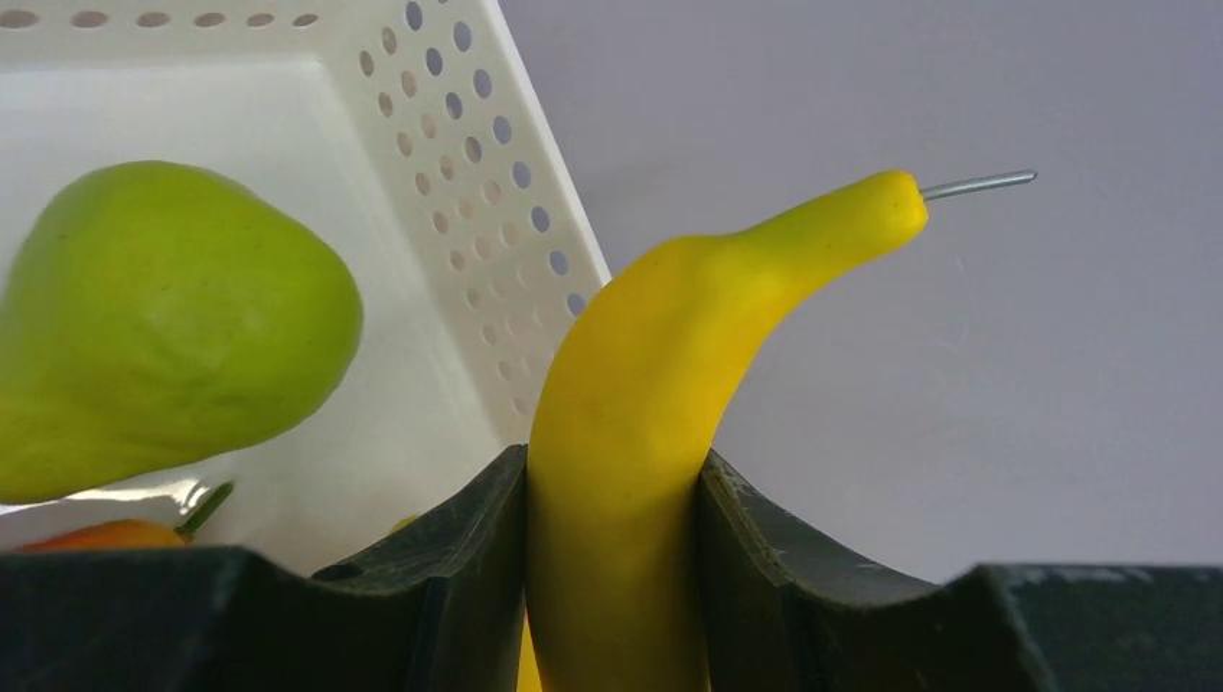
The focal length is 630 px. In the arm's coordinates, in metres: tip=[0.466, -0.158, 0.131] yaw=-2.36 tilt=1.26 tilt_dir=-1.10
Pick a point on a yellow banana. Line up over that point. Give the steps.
Yellow banana: at (668, 332)
Going straight down, the gripper lands at: (403, 498)
Offset right in the image ~ -0.026 m (as if seen from straight overhead; perspective puts the point's pixel right of the landing spot)
Offset up in the image ~ 0.015 m
Image right, in the arm's axes = (cos(yaw), sin(yaw)) = (cos(-2.36), sin(-2.36)) = (-0.710, -0.704)
Image up, in the arm's axes = (-sin(yaw), cos(yaw)) = (0.704, -0.710)
Move = offset right * image right + offset up * image up = -0.026 * (-0.710, -0.704) + 0.015 * (0.704, -0.710) = (0.029, 0.008) m
New position = tip + move = (0.466, -0.158) + (0.029, 0.008) = (0.495, -0.150) m
Distance to move = sqrt(0.029**2 + 0.008**2) = 0.030 m
Already lined up (within 0.02 m)? 0.030 >= 0.02, so no
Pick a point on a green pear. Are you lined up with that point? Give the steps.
Green pear: at (180, 303)
Going straight down, the gripper lands at: (403, 498)
Offset right in the image ~ -0.086 m
Offset up in the image ~ 0.029 m
Image right, in the arm's axes = (cos(yaw), sin(yaw)) = (cos(-2.36), sin(-2.36)) = (-0.710, -0.704)
Image up, in the arm's axes = (-sin(yaw), cos(yaw)) = (0.704, -0.710)
Move = offset right * image right + offset up * image up = -0.086 * (-0.710, -0.704) + 0.029 * (0.704, -0.710) = (0.081, 0.040) m
New position = tip + move = (0.466, -0.158) + (0.081, 0.040) = (0.547, -0.118) m
Distance to move = sqrt(0.081**2 + 0.040**2) = 0.090 m
Lined up (within 0.02 m)? 0.090 >= 0.02, so no
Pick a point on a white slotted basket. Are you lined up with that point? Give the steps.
White slotted basket: at (354, 104)
Going straight down, the gripper lands at: (403, 498)
Offset right in the image ~ -0.042 m
Offset up in the image ~ 0.140 m
Image right, in the arm's axes = (cos(yaw), sin(yaw)) = (cos(-2.36), sin(-2.36)) = (-0.710, -0.704)
Image up, in the arm's axes = (-sin(yaw), cos(yaw)) = (0.704, -0.710)
Move = offset right * image right + offset up * image up = -0.042 * (-0.710, -0.704) + 0.140 * (0.704, -0.710) = (0.128, -0.070) m
New position = tip + move = (0.466, -0.158) + (0.128, -0.070) = (0.594, -0.228) m
Distance to move = sqrt(0.128**2 + (-0.070)**2) = 0.146 m
Lined up (within 0.02 m)? 0.146 >= 0.02, so no
